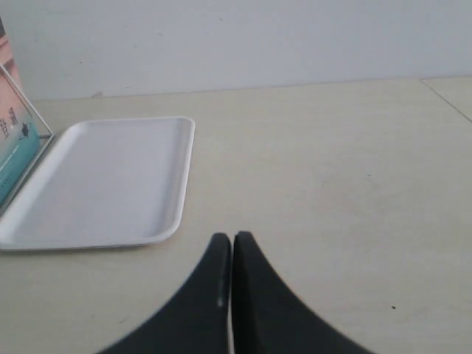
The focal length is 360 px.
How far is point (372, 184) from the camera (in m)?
0.42
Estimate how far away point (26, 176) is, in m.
0.47
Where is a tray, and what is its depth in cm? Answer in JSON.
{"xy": [110, 181], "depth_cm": 44.9}
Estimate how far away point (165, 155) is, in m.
0.49
